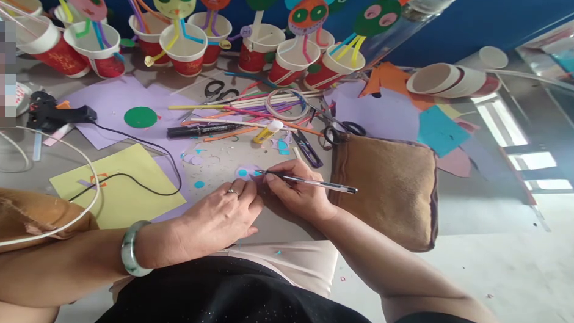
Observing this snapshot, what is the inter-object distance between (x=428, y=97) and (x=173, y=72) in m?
0.595

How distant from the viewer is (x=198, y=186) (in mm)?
282

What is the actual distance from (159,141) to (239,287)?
0.283 metres

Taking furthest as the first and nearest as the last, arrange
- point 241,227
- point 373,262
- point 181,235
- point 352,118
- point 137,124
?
point 352,118
point 373,262
point 137,124
point 241,227
point 181,235

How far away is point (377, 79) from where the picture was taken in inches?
21.28

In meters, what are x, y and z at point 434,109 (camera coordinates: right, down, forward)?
(0.296, -0.151, 0.575)

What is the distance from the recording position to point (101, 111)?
0.236m

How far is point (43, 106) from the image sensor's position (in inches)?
7.28

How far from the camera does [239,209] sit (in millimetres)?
236

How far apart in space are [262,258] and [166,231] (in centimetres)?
32.0

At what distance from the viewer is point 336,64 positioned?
1.293ft

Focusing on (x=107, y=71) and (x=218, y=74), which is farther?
(x=218, y=74)

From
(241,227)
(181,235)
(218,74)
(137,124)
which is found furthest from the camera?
(218,74)

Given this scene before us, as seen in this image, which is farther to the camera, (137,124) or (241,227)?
(137,124)

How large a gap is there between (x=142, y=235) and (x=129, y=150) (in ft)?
0.588

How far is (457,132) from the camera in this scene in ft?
1.918

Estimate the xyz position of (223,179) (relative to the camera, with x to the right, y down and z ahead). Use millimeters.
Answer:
(-101, 39, 305)

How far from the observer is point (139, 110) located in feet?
0.886

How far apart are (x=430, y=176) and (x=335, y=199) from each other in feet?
0.548

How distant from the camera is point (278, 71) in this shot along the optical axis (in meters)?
0.379

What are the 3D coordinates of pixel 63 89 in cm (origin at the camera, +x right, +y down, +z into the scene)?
(-36.0, -16.4, 21.6)

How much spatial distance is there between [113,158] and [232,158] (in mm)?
193

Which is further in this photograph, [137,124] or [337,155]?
[337,155]
